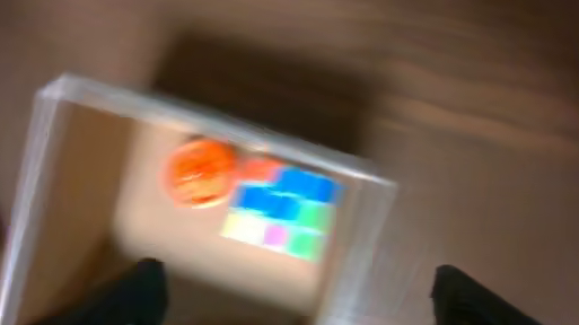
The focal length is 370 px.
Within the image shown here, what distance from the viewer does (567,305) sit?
28.0 centimetres

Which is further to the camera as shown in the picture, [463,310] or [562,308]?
[562,308]

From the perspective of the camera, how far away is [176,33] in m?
0.290

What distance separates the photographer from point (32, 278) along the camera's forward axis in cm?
23.4

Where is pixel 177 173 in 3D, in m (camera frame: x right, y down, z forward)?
(-0.083, 0.008, 0.276)

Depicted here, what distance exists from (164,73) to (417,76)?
0.198m

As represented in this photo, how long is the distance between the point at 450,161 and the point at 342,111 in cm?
9.2

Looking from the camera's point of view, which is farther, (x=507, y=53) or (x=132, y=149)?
(x=132, y=149)

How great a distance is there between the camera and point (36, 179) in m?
0.215

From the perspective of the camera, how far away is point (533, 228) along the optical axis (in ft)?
0.908

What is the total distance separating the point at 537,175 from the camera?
272 mm

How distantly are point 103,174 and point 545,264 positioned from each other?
0.348 meters

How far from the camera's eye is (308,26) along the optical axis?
0.914ft

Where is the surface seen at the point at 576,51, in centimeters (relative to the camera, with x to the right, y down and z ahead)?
(21.0, -8.1, 26.0)

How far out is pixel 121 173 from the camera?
30.4cm

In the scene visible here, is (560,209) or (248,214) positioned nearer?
(248,214)

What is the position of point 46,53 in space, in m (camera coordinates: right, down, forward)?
(-0.201, -0.090, 0.304)

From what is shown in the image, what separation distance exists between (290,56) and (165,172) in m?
0.138

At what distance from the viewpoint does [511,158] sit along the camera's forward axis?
273 millimetres

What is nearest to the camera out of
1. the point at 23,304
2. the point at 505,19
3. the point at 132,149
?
the point at 23,304

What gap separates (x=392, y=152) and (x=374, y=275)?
0.100 meters

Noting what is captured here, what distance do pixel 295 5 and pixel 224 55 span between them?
0.221 ft

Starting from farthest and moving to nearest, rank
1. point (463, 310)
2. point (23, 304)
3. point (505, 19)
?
point (505, 19)
point (23, 304)
point (463, 310)
